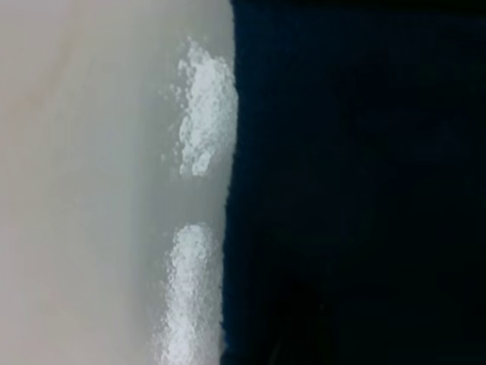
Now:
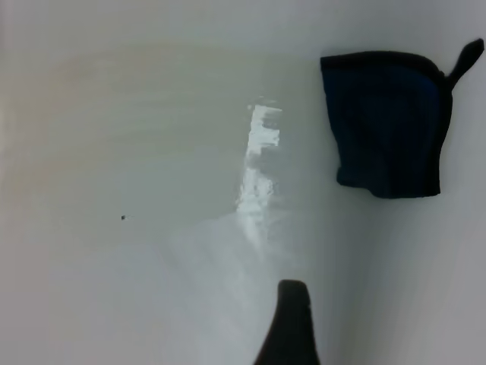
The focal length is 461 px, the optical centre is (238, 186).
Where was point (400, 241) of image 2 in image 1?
out of view
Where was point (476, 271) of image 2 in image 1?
out of view
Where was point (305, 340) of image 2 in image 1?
on the gripper
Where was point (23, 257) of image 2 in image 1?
out of view
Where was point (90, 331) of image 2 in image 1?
out of view
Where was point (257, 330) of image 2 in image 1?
out of view
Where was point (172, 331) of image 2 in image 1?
out of view
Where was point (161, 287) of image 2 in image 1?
out of view
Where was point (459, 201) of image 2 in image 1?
out of view
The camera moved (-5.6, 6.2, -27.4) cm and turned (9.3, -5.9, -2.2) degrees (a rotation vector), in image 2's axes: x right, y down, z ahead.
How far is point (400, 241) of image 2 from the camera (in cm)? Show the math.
Match in image 1: out of view, so can't triangulate
Depth by eye ≈ 41.2 cm
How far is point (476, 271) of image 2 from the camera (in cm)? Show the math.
Match in image 1: out of view, so can't triangulate
Depth by eye ≈ 41.4 cm
